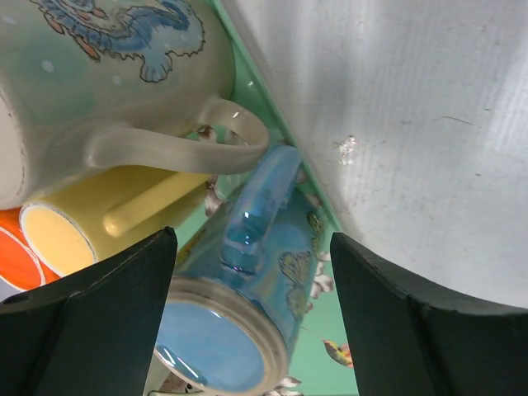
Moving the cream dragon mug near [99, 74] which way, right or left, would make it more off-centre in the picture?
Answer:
Left
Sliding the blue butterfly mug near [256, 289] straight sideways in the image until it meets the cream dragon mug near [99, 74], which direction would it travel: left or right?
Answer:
Left
